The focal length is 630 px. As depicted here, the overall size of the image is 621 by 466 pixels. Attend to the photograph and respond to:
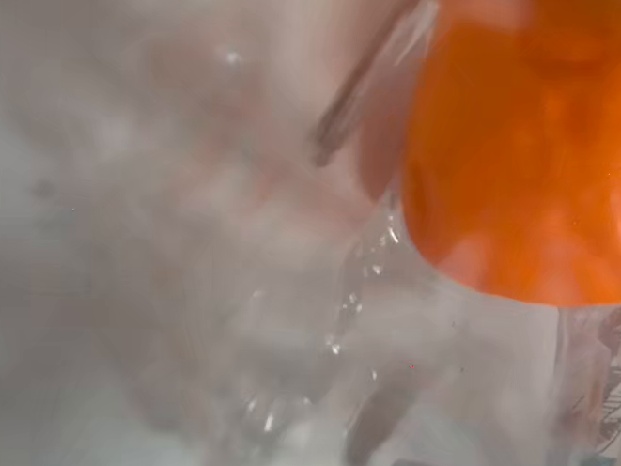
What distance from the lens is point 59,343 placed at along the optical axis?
7.7cm

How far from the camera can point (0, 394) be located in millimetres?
72

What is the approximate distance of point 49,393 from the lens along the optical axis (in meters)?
0.077

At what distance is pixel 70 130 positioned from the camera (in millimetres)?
74

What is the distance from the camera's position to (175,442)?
0.097 metres

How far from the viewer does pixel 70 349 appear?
79 mm
